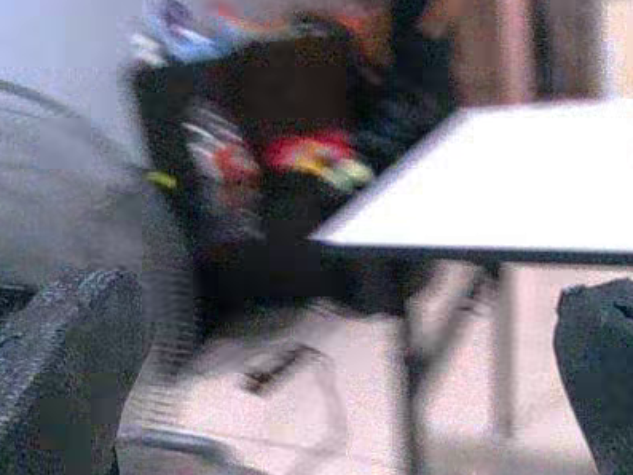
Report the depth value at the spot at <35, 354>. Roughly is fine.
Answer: 0.07 m, roughly.
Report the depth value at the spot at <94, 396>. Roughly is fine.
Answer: 0.08 m, roughly.
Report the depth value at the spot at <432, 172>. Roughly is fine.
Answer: 0.86 m, roughly.
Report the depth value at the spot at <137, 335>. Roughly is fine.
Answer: 0.09 m, roughly.
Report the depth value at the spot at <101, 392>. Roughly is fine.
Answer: 0.08 m, roughly.
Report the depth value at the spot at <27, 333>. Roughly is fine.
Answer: 0.07 m, roughly.
